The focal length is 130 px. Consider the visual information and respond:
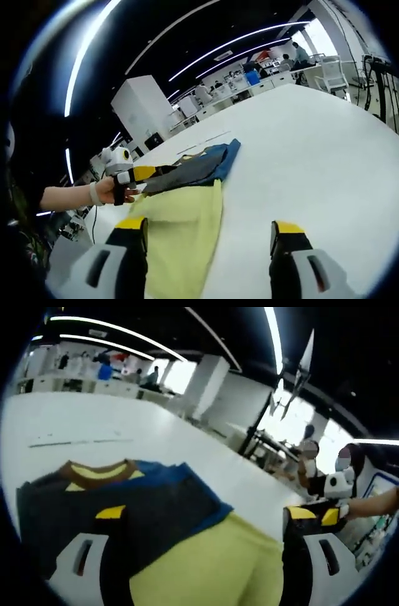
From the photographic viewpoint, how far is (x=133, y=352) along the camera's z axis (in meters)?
4.015

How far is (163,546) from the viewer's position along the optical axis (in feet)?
0.379

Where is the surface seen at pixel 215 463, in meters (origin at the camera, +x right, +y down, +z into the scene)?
(0.032, 0.032, 0.403)

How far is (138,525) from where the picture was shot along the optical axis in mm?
124

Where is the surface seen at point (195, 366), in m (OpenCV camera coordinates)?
(-0.337, -3.273, 4.279)

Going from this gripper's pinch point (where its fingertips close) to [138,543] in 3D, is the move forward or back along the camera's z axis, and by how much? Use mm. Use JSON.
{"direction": "back", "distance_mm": 22}

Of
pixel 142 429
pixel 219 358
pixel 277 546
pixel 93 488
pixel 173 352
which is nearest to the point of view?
pixel 93 488

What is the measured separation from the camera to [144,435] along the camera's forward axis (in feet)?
1.183

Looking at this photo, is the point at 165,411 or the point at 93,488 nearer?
the point at 93,488

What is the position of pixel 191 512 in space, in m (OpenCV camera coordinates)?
(-0.020, 0.086, 0.178)

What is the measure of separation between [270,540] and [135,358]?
6784 mm

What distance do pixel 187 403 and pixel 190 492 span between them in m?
2.444

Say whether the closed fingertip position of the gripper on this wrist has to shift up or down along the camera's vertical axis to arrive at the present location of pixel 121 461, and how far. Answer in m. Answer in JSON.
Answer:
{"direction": "up", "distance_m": 0.035}

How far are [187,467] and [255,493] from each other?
201mm

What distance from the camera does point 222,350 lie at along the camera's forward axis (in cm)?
309.2

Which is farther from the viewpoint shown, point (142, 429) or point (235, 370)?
point (235, 370)

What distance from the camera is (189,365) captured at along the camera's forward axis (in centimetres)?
439.1

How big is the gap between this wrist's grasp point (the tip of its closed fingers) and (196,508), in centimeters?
7.3

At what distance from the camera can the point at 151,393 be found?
2.122m

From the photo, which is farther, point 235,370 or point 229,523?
point 235,370

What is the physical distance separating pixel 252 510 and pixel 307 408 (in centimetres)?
469.0

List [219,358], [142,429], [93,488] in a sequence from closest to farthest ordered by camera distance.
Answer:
[93,488] → [142,429] → [219,358]

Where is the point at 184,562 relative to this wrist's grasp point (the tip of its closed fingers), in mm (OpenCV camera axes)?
(-20, 71, -17)

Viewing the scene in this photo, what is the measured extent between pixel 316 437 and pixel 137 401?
471.8 cm

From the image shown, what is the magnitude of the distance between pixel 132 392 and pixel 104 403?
69.33 inches

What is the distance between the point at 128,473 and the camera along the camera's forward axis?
7.30 inches

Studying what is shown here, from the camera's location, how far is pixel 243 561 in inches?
5.09
